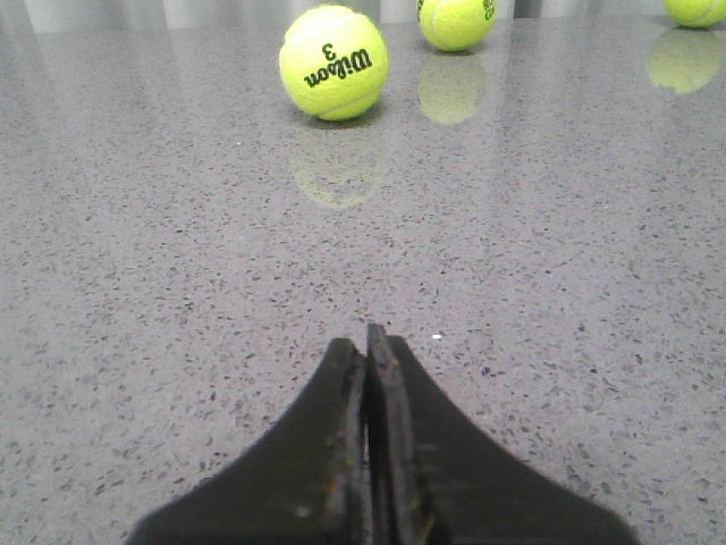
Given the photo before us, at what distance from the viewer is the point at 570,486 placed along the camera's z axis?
145 millimetres

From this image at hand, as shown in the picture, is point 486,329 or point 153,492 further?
point 486,329

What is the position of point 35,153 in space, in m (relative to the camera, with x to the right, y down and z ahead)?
(-0.198, -0.056, 0.338)

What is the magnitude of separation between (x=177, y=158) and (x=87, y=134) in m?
0.080

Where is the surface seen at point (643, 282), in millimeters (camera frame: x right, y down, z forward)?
(108, 13, 215)

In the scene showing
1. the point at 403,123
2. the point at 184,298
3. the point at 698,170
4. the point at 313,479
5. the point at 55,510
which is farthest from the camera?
the point at 403,123

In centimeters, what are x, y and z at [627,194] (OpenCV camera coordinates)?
(12.8, -2.6, 27.2)

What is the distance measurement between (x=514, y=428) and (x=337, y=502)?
0.369 ft

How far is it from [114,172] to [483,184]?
204 mm

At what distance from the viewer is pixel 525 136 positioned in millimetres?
336

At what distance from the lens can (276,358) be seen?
0.188 m

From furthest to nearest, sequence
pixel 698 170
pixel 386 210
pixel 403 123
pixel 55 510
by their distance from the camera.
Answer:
1. pixel 403 123
2. pixel 698 170
3. pixel 386 210
4. pixel 55 510

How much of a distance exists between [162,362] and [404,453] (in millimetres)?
136

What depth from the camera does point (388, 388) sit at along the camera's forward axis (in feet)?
0.298

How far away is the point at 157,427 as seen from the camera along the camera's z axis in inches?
6.54

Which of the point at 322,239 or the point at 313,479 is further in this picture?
the point at 322,239

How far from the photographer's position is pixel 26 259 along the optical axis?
0.243 metres

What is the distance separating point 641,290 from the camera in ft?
0.694

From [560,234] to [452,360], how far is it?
94 millimetres

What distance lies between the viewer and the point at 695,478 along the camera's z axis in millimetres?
146

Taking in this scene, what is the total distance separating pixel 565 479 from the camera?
0.147 m

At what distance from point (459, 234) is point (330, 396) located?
16.7 cm
